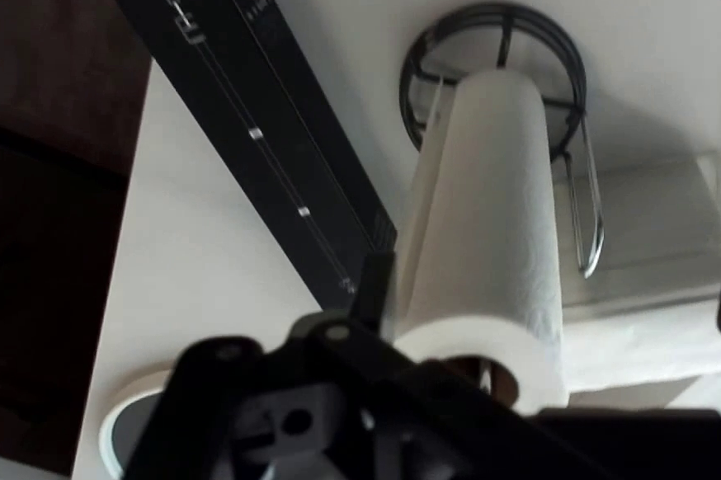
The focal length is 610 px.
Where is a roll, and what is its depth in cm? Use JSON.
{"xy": [478, 310], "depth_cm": 26.4}
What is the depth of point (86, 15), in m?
1.448
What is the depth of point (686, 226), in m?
0.493
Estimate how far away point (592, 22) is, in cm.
50.2
